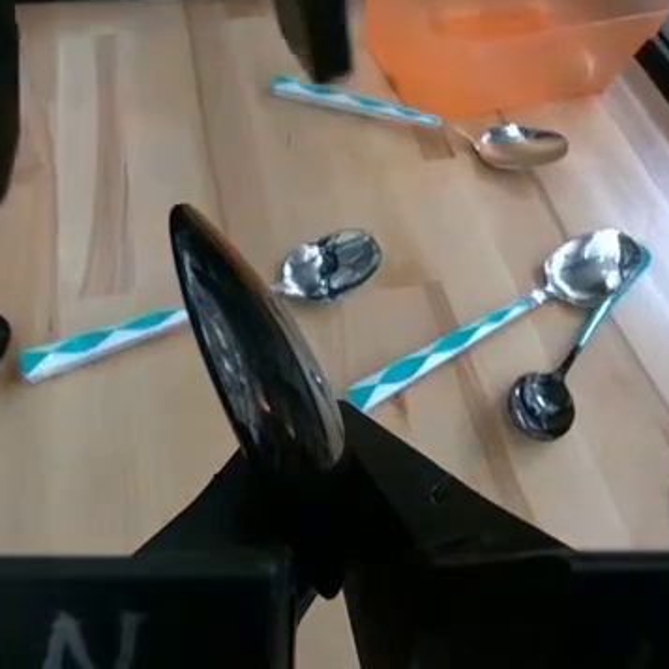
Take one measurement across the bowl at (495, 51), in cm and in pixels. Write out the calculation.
Real size ≈ 18.3 cm
Opposite edges: (371, 56), (632, 56)
Size in pixels = 632 - 371 = 261 px
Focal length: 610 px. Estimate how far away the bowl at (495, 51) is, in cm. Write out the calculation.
Depth = focal length × real size / size in pixels = 610 × 18.3 / 261 = 42.8 cm
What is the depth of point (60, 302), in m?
0.339
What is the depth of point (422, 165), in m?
0.407
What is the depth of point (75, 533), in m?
0.277
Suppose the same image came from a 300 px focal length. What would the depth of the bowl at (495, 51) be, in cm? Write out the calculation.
Depth = focal length × real size / size in pixels = 300 × 18.3 / 261 = 21.0 cm
